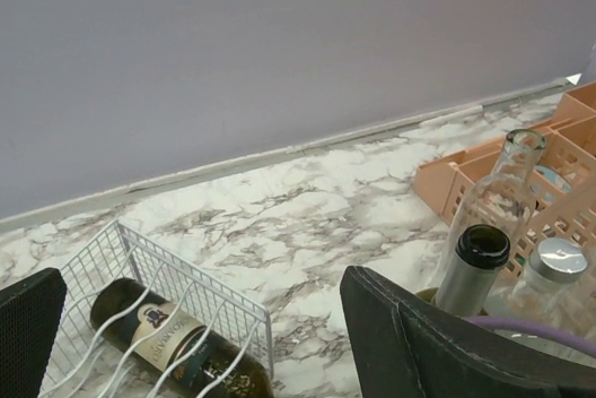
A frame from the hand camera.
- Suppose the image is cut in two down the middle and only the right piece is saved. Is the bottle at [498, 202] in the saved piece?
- Yes.
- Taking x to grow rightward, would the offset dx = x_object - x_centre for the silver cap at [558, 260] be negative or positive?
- Positive.
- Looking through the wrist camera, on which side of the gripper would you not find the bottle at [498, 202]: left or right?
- Left.
